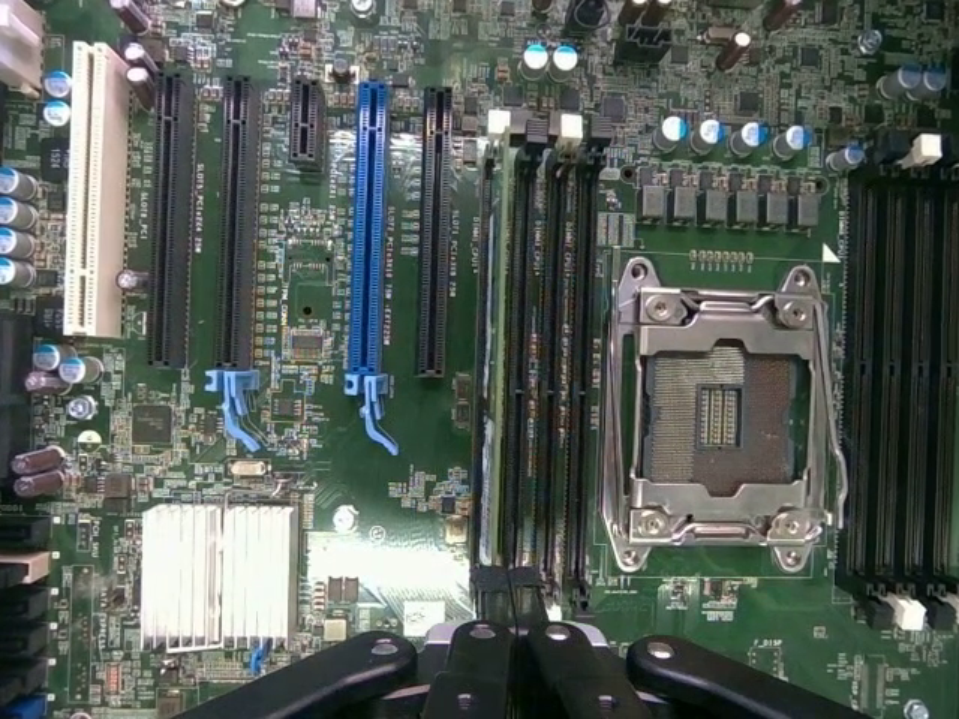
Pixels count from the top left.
Quick check: width of the vacant CPU socket at pixel (721, 397)? -> 0.049 m
Camera distance of the heatsink at pixel (216, 572)? -> 0.180 m
Now find how far the vacant CPU socket at pixel (721, 397) is from the heatsink at pixel (216, 572). -> 0.171 m
If I'm looking through this camera, how far away is the ram at pixel (504, 376)? -> 0.193 m
